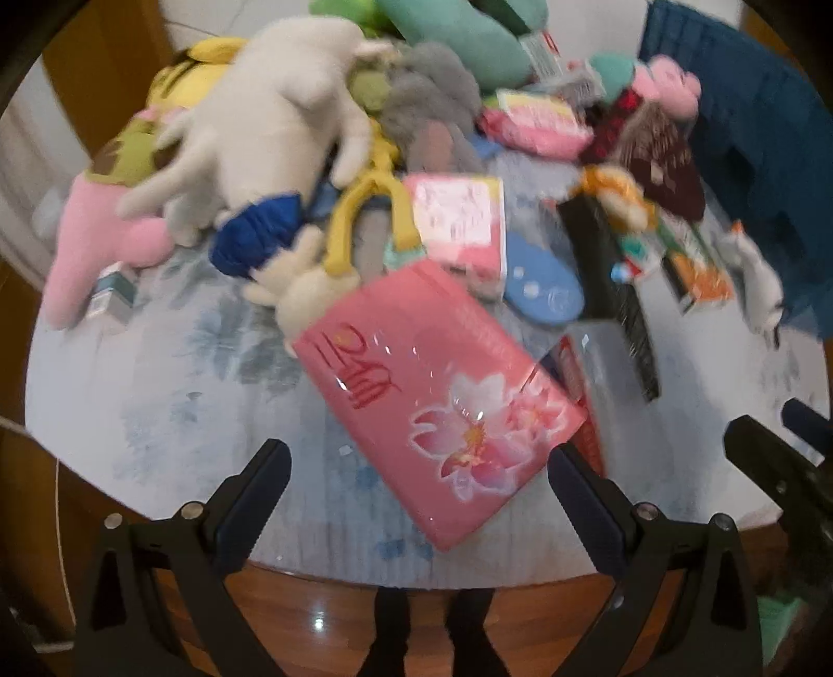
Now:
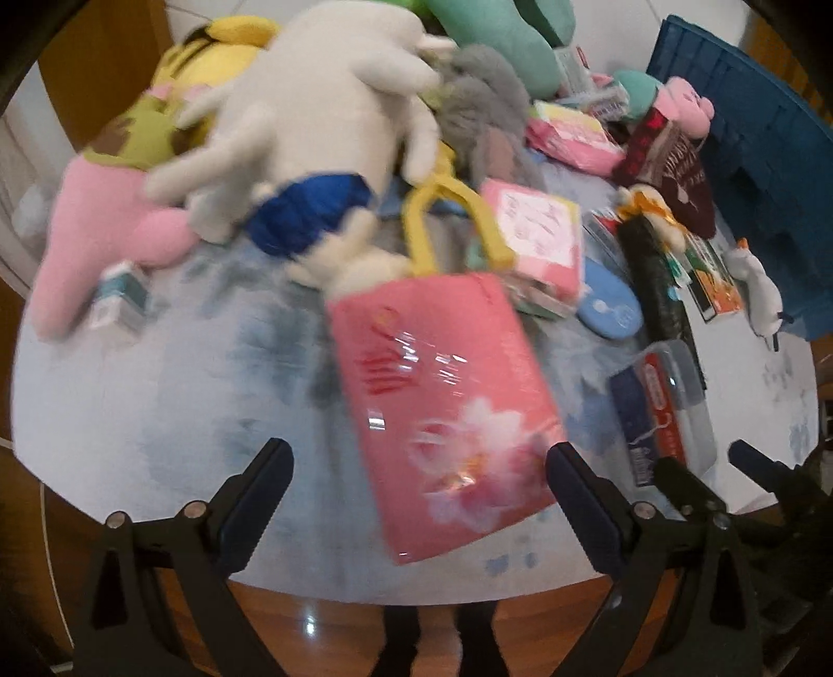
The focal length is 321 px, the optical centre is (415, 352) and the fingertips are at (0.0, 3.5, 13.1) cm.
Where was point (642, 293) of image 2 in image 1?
[588, 276]
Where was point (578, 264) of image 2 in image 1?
[499, 243]
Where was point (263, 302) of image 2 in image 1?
[217, 295]
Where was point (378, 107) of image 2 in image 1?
[300, 120]
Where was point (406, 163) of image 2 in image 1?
[334, 166]
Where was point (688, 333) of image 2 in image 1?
[636, 318]
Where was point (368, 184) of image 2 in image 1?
[291, 192]
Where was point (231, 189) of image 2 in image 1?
[192, 200]
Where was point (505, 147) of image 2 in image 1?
[444, 138]
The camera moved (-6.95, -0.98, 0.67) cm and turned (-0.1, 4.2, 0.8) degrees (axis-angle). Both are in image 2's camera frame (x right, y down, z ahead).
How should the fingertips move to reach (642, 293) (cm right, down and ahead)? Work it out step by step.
Same point in image 1: (588, 276)
Lens distortion: too large to triangulate
Depth ~ 19.0 cm
Right of the camera ~ 16.8 cm
Down from the camera ~ -4.4 cm
Offset = (right, down, depth) - fingertips = (16.8, -4.4, 19.0) - (0.0, 3.5, 13.1) = (16.8, -7.9, 5.9) cm
If I closed now, would that point be between the fingertips? no
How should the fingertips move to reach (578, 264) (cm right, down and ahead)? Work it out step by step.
Same point in image 1: (499, 243)
Lens distortion: too large to triangulate
Depth ~ 16.6 cm
Right of the camera ~ 9.6 cm
Down from the camera ~ -5.2 cm
Offset = (right, down, depth) - fingertips = (9.6, -5.2, 16.6) - (0.0, 3.5, 13.1) = (9.6, -8.7, 3.5) cm
If I closed now, would that point be between the fingertips? no
